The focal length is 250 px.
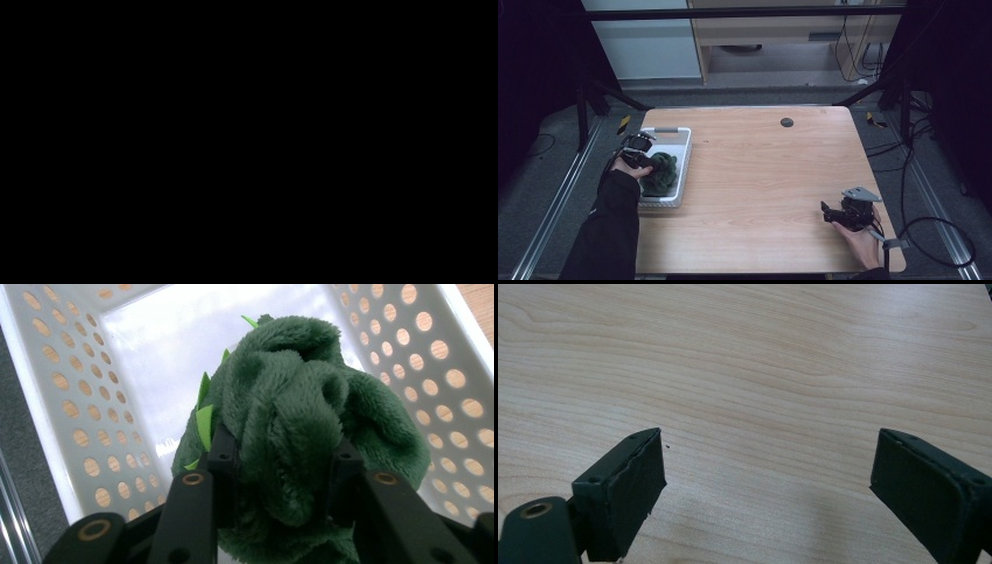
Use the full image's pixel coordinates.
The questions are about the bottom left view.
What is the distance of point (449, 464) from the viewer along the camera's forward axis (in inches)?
5.24

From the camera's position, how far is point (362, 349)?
0.534 ft

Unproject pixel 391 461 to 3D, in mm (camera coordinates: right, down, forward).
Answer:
(55, 14, 95)

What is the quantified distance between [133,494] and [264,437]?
0.092 meters

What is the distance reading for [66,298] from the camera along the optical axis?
0.480ft

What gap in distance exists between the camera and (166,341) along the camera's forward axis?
0.177 metres

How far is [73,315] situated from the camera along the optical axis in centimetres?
14.6

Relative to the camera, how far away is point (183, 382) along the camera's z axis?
174mm

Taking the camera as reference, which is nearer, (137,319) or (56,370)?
(56,370)

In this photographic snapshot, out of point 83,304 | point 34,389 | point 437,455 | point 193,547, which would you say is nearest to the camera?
point 193,547

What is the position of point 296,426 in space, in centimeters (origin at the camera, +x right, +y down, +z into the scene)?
(1.4, 0.0, 7.3)

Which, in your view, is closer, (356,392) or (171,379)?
(356,392)

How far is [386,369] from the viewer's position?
0.150 metres

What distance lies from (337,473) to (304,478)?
0.034ft

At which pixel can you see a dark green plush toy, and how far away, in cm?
(291, 418), 7.3 cm

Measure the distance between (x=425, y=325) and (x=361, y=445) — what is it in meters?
0.065

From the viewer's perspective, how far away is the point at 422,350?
118 millimetres

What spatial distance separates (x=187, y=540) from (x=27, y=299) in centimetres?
13.6
